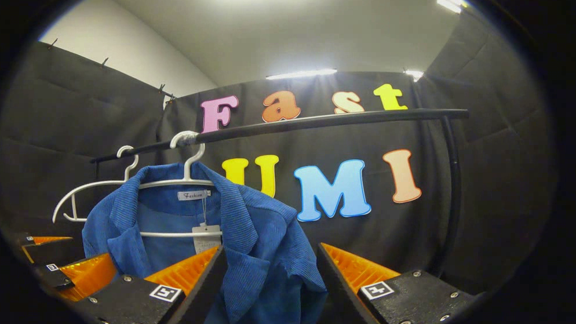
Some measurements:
**what is distance of the spot at pixel (269,47) to the camera**
Roughly 193 centimetres

**Quick sanity check: the spot at pixel (297,79) more than 200 centimetres out from the camera? Return a boolean.**
False

**Compare the depth of the spot at pixel (294,69) and the spot at pixel (222,170); which is closer to the camera?**
The spot at pixel (222,170)

**depth of the spot at pixel (342,261)**
Roughly 12 centimetres

**Looking at this photo, what's the depth of the spot at pixel (273,189)?**
Roughly 90 centimetres

**I want to know how far the spot at pixel (318,46) is from the camera.**
Roughly 194 centimetres

